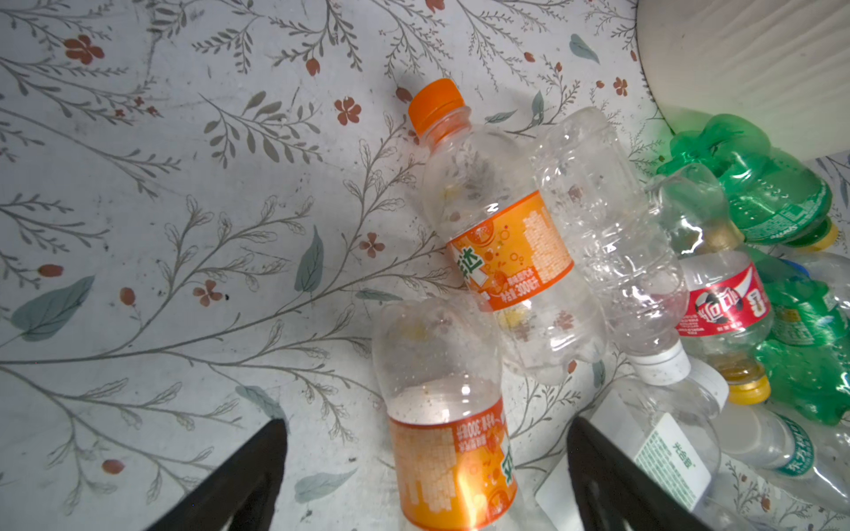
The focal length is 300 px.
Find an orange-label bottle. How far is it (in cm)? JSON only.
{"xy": [511, 257], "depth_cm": 14.5}
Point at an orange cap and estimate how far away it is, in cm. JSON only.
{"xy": [438, 98], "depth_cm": 15.5}
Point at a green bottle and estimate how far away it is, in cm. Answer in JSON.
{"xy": [777, 224], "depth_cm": 22.7}
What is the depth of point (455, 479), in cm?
12.3
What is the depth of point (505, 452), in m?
0.136
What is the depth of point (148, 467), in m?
0.138
